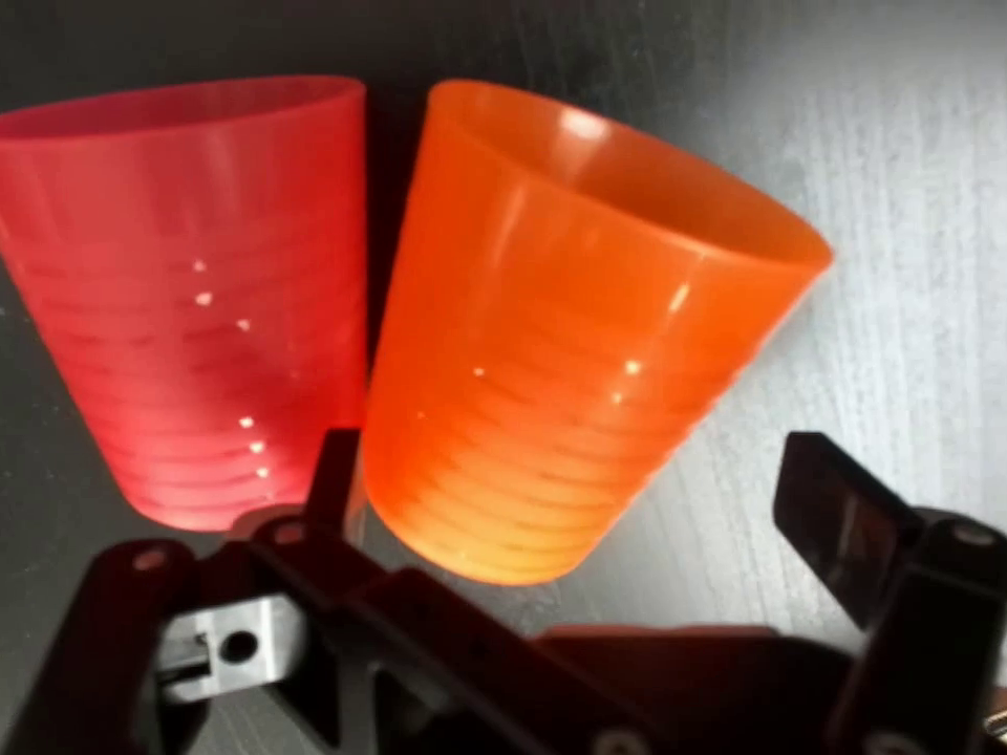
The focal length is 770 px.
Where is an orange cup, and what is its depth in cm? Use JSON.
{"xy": [606, 271], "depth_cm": 11.2}
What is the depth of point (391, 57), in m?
0.18
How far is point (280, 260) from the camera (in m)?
0.14
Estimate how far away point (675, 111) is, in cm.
17.3
